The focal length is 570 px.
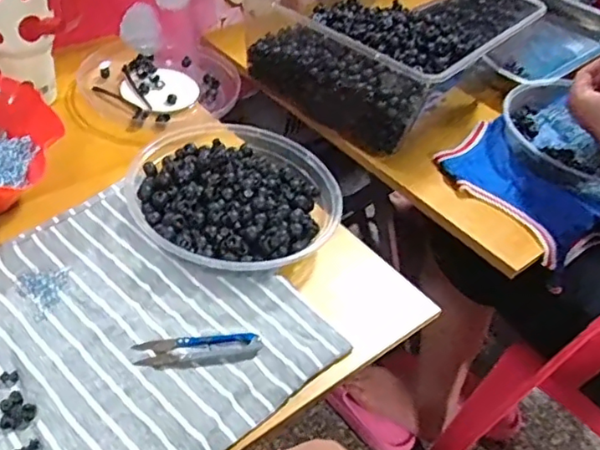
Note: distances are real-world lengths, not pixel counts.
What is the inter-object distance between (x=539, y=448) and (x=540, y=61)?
68.8cm

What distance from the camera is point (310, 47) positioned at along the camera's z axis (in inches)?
31.13

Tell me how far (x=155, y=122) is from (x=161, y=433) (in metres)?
0.381

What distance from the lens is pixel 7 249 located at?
485 millimetres

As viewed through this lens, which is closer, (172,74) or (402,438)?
(172,74)

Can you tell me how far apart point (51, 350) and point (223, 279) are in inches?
6.29

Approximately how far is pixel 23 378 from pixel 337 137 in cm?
51.8

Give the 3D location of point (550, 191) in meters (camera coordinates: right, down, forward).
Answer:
(0.303, -0.040, 0.769)

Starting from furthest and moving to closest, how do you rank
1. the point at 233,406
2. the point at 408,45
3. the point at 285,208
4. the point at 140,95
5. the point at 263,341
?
the point at 408,45
the point at 140,95
the point at 285,208
the point at 263,341
the point at 233,406

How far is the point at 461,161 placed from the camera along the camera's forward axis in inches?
31.21

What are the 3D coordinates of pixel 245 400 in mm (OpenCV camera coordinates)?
(-42, 134, 435)

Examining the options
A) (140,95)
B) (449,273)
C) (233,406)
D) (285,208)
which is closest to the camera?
(233,406)

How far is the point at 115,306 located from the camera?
1.534 feet

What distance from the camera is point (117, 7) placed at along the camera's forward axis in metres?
0.801

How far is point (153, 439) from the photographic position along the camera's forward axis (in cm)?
39.7

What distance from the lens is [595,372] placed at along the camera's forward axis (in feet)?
2.452

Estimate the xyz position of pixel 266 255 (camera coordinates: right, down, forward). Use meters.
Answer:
(-0.031, 0.027, 0.506)

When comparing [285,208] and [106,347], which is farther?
[285,208]

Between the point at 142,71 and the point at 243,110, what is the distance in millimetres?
483

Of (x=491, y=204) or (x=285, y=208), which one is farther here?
(x=491, y=204)

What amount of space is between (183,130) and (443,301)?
1.697 ft

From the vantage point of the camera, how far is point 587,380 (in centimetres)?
76.5

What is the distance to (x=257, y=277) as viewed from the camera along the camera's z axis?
20.41 inches
